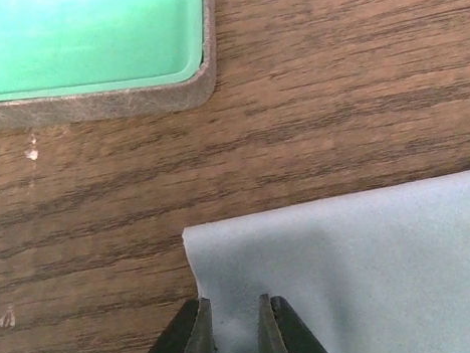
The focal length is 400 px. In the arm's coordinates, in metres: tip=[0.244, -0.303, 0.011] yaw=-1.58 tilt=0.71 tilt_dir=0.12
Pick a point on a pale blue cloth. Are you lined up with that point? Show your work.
Pale blue cloth: at (418, 280)
Going straight down, the gripper lands at: (237, 320)
Error right in the picture ≈ 0.044 m
Error up in the picture ≈ 0.009 m
Picture right, in the arm's axes = (cos(yaw), sin(yaw)) = (cos(-1.58), sin(-1.58)) = (-0.009, -1.000)
Picture up, in the arm's axes = (-sin(yaw), cos(yaw)) = (1.000, -0.009)
Move = error right · picture right + error up · picture up = 0.044 · (-0.009, -1.000) + 0.009 · (1.000, -0.009) = (0.009, -0.044) m
Goal = tip + move = (0.244, -0.303) + (0.009, -0.044) = (0.253, -0.347) m
Length of the move = √(0.009² + (-0.044)²) = 0.045 m
Lined up (within 0.02 m)? 0.045 ≥ 0.02, so no
